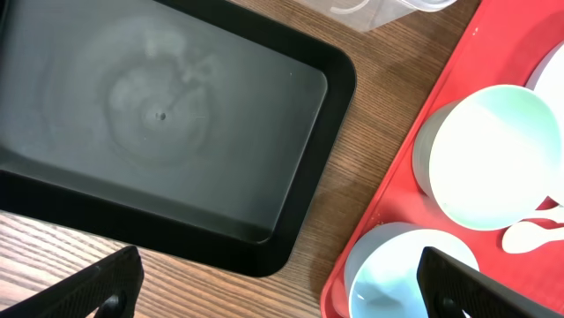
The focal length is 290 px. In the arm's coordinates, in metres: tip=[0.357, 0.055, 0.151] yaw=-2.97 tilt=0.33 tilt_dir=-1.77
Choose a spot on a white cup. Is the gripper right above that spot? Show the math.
White cup: pixel (488, 153)
Where the gripper would land: (258, 170)
Gap right in the image ≈ 0.221 m
Gap up in the image ≈ 0.016 m
Image right, in the arm's axes = (cos(yaw), sin(yaw)) = (cos(-2.97), sin(-2.97)) = (-0.985, -0.171)
Image up, in the arm's axes = (-sin(yaw), cos(yaw)) = (0.171, -0.985)
Move = gap right · image right + gap up · image up = 0.221 · (-0.985, -0.171) + 0.016 · (0.171, -0.985) = (-0.215, -0.054) m
Target = tip + move = (0.357, 0.055) + (-0.215, -0.054) = (0.142, 0.001) m
Distance to move = √((-0.215)² + (-0.054)²) = 0.222 m
Lined up (within 0.02 m)? 0.222 ≥ 0.02, so no
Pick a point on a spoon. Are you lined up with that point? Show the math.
Spoon: pixel (525, 235)
Where the gripper would land: (258, 170)
Gap right in the image ≈ 0.275 m
Gap up in the image ≈ -0.070 m
Image right, in the arm's axes = (cos(yaw), sin(yaw)) = (cos(-2.97), sin(-2.97)) = (-0.985, -0.171)
Image up, in the arm's axes = (-sin(yaw), cos(yaw)) = (0.171, -0.985)
Move = gap right · image right + gap up · image up = 0.275 · (-0.985, -0.171) + (-0.070) · (0.171, -0.985) = (-0.283, 0.022) m
Target = tip + move = (0.357, 0.055) + (-0.283, 0.022) = (0.074, 0.077) m
Distance to move = √((-0.283)² + 0.022²) = 0.284 m
Lined up (within 0.02 m)? 0.284 ≥ 0.02, so no
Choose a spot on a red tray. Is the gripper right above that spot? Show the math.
Red tray: pixel (514, 32)
Where the gripper would land: (258, 170)
Gap right in the image ≈ 0.236 m
Gap up in the image ≈ 0.128 m
Image right, in the arm's axes = (cos(yaw), sin(yaw)) = (cos(-2.97), sin(-2.97)) = (-0.985, -0.171)
Image up, in the arm's axes = (-sin(yaw), cos(yaw)) = (0.171, -0.985)
Move = gap right · image right + gap up · image up = 0.236 · (-0.985, -0.171) + 0.128 · (0.171, -0.985) = (-0.211, -0.166) m
Target = tip + move = (0.357, 0.055) + (-0.211, -0.166) = (0.146, -0.111) m
Distance to move = √((-0.211)² + (-0.166)²) = 0.268 m
Lined up (within 0.02 m)? 0.268 ≥ 0.02, so no
